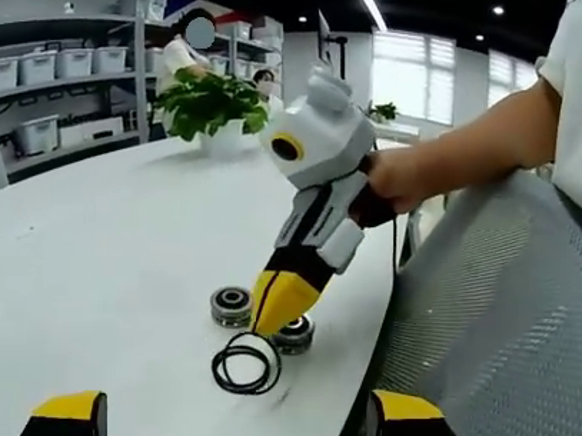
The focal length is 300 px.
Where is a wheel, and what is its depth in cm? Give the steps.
Location: (232, 306)
Edge pixels: (230, 286), (230, 328)
Apparent size = 328 - 286 = 42 px
Actual size ~ 4.0 cm
Distance = focal length * actual size / apparent size = 300 * 4.0 / 42 = 28.6 cm
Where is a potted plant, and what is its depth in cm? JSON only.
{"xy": [212, 103], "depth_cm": 82.5}
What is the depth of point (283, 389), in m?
0.213
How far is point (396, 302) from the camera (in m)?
0.322
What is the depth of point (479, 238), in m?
0.228
